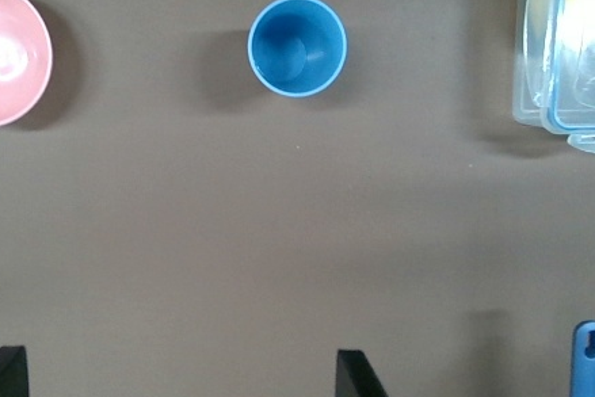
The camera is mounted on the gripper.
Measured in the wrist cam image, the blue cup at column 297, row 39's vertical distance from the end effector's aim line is 15 cm up.
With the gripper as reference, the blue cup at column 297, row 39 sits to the right.
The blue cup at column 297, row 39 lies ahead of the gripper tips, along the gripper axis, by 39 cm.
